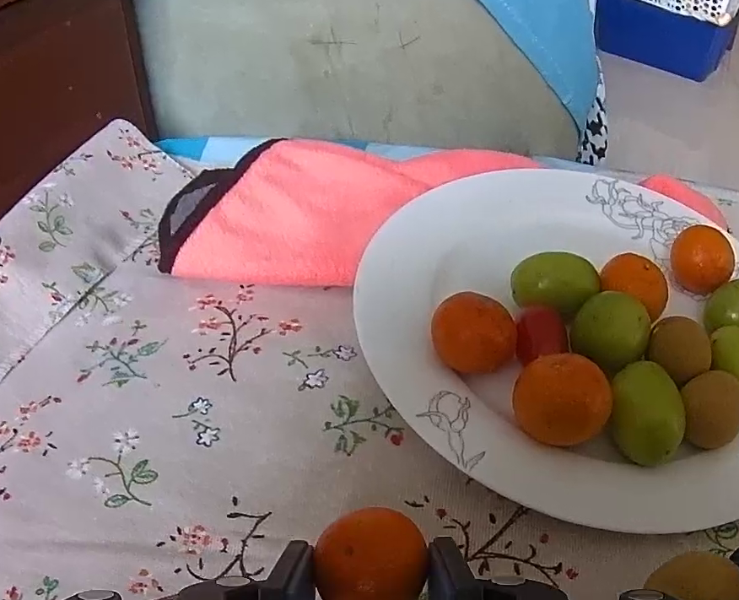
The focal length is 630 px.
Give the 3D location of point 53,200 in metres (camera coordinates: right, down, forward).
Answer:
(-0.174, -0.061, 0.317)

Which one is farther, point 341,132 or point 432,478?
point 341,132

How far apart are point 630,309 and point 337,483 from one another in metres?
0.123

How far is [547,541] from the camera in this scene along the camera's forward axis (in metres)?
0.181

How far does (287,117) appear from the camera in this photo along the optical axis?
43.9cm

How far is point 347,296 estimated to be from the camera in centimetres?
28.2

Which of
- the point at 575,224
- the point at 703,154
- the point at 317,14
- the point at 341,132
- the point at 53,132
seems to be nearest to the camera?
the point at 575,224

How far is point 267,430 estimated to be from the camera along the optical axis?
22.2 cm

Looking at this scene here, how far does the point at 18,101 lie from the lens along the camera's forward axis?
12.04 inches

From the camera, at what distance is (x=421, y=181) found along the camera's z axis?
0.322 meters

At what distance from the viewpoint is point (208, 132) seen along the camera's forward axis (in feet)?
1.507

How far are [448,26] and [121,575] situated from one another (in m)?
0.347

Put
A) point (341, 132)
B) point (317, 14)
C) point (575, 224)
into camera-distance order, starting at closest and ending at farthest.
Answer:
1. point (575, 224)
2. point (317, 14)
3. point (341, 132)

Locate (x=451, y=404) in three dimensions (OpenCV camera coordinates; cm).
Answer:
(2.8, 3.5, 21.0)

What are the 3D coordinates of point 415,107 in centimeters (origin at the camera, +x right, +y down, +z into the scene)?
(3.0, -13.0, 41.2)

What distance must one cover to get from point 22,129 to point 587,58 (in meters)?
0.341

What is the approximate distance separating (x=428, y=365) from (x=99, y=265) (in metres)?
0.191

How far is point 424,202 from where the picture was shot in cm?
29.3

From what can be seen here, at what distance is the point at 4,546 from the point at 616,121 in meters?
1.349

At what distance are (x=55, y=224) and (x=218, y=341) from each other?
132 millimetres

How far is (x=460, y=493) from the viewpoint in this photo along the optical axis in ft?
0.645

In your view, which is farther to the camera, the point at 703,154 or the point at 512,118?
the point at 703,154
